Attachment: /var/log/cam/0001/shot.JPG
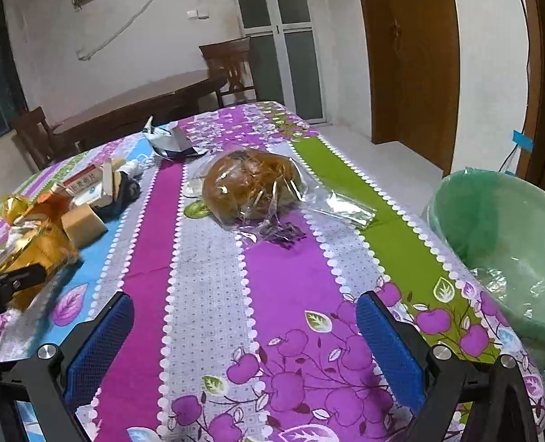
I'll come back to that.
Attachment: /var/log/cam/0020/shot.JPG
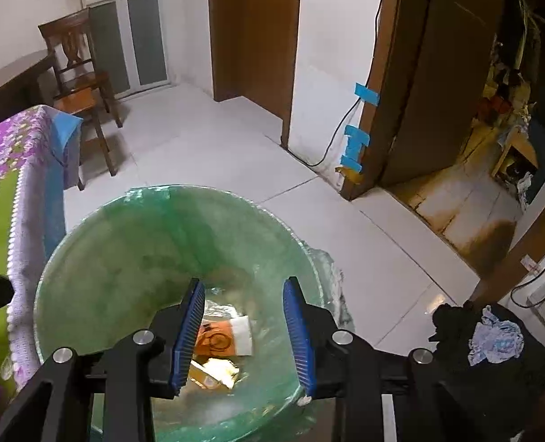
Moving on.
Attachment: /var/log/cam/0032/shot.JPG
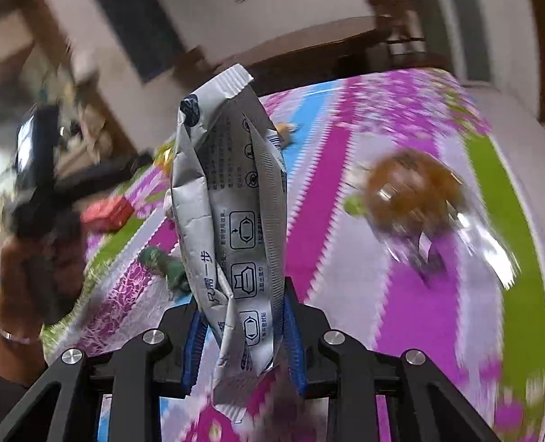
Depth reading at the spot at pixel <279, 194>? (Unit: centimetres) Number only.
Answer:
9.8
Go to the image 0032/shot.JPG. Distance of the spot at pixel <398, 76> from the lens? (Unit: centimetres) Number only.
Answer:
51.3
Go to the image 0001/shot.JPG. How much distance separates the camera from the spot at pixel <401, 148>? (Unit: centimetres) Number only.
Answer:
199.9
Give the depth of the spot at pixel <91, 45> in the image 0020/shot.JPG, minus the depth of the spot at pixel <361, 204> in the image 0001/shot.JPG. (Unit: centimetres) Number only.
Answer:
123.2
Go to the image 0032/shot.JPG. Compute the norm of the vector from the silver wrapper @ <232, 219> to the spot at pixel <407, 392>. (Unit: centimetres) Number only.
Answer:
7.8
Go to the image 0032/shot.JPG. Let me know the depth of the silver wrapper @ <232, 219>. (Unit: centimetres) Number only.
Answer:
9.4
